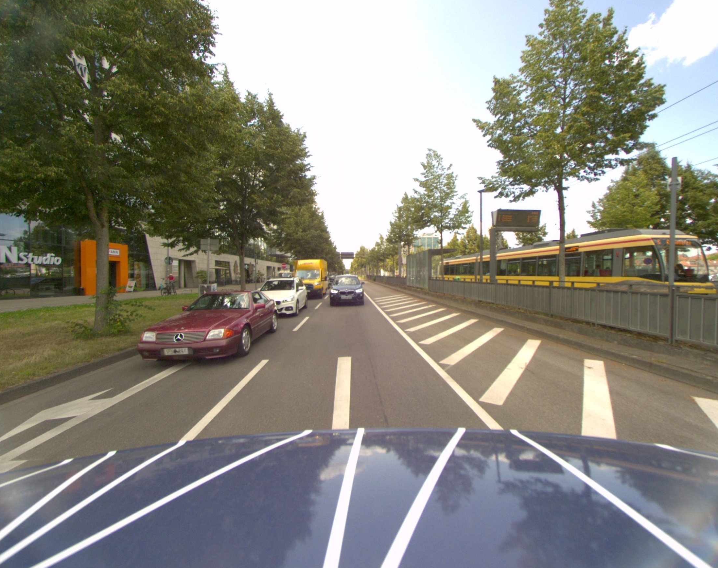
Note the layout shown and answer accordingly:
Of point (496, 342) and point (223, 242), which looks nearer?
point (496, 342)

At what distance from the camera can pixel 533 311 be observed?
8.21 metres

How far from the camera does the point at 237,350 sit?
18.7 feet

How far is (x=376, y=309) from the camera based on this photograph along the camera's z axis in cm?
1457

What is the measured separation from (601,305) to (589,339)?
0.72 metres

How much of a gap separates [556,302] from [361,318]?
21.5 ft

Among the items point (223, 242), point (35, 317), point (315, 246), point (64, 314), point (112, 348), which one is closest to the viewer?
point (112, 348)

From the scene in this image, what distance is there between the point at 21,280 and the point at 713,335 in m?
57.9

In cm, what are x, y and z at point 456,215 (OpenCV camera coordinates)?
(555, -386, 1673)

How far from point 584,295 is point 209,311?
8.86 meters

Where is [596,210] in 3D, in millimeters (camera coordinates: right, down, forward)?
(15488, -4745, 19155)

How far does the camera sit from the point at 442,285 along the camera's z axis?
53.2 feet

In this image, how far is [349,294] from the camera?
15224 millimetres

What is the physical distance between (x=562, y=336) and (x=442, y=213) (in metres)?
11.0

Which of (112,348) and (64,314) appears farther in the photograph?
(64,314)

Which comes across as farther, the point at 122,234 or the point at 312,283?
the point at 312,283

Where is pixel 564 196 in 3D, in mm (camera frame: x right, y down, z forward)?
(5308, -2240, 7582)

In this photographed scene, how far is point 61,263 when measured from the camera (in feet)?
64.9

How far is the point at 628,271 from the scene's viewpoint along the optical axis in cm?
1242

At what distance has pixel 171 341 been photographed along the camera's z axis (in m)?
5.20

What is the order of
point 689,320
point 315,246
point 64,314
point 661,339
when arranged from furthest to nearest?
point 315,246
point 64,314
point 661,339
point 689,320

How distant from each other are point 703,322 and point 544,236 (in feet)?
82.7

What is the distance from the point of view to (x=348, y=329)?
9366mm
